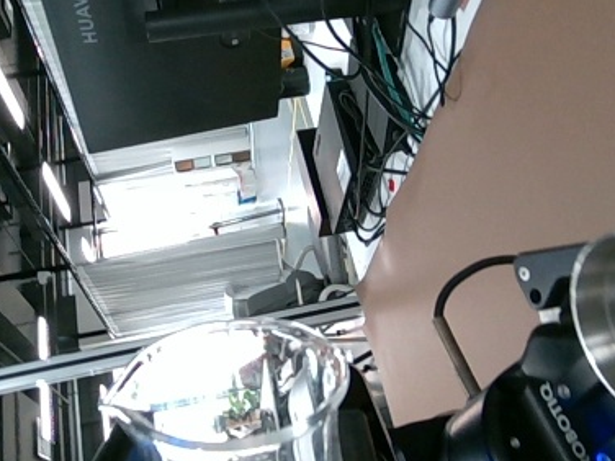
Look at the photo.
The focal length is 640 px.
what is distance of the spot at (100, 30) to the camera
Answer in centimeters. Just the number.
81.4
From the camera, how far is the spot at (123, 4), in centimeters? Just the number.
79.5
How much farther than the spot at (255, 447) is the spot at (270, 67) from the camera, in centimeters? Just the number.
82.6
Quick one: depth of the spot at (193, 58), in centimeters? Just the number.
88.9
